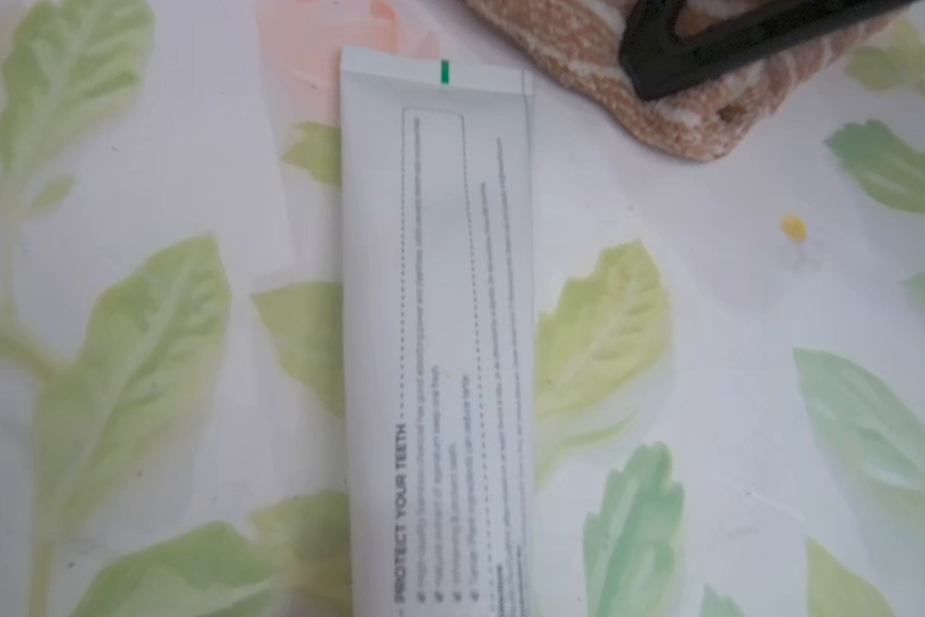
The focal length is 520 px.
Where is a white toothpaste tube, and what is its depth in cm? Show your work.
Position in the image: (439, 341)
Opposite edges: (346, 430), (532, 427)
Apparent size = √((532 - 346)² + (430 - 427)²) = 186 px
Actual size ≈ 3.5 cm
Depth = focal length · actual size / apparent size = 520 · 3.5 / 186 = 9.8 cm
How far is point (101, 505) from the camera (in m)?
0.10
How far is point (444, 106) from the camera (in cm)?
12.1
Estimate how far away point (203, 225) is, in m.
0.11
